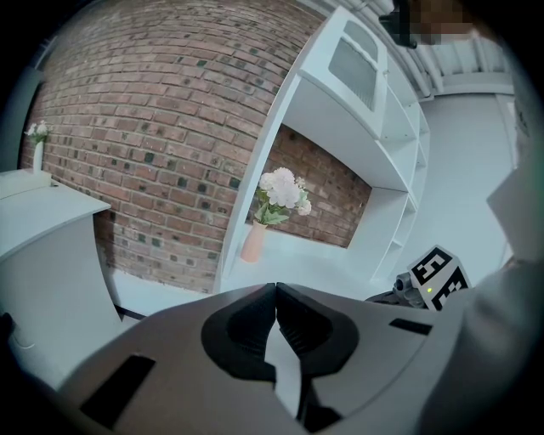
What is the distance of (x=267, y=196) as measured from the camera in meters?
0.31

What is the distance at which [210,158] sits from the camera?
45.0 centimetres

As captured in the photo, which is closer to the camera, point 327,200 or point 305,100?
point 305,100

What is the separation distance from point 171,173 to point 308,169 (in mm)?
603

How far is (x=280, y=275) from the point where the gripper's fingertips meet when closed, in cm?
30.2

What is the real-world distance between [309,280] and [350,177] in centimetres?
64.1

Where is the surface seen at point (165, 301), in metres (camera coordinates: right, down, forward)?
(-0.556, 0.424, 0.472)

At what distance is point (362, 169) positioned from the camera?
533mm

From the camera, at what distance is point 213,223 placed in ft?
1.73

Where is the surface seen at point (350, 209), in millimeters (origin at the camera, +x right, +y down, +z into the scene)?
(497, -58, 767)

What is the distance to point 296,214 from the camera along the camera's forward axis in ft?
2.12

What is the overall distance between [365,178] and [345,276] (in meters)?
0.53

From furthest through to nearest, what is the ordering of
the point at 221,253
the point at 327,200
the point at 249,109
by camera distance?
the point at 327,200 > the point at 221,253 > the point at 249,109

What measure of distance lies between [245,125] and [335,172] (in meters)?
0.51

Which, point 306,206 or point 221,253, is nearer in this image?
point 306,206

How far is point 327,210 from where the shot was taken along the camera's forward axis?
70.4 centimetres

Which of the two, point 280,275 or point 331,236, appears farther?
point 331,236

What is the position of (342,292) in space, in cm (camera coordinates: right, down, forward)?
(24.0, 26.4, 38.9)

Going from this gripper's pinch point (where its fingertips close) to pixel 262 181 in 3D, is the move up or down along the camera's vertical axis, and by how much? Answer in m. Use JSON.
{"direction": "up", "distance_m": 0.142}

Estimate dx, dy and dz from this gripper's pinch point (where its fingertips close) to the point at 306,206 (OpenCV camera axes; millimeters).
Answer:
(75, -85, 215)

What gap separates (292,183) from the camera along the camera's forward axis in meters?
0.32

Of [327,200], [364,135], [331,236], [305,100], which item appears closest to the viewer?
[305,100]

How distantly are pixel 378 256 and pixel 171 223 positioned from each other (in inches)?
39.28

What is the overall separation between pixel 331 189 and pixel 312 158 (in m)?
0.21

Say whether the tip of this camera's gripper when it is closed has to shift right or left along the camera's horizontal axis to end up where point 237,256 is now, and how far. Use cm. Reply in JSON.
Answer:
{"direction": "left", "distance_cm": 12.7}

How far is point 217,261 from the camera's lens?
0.58 meters

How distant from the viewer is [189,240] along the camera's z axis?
51.4 cm
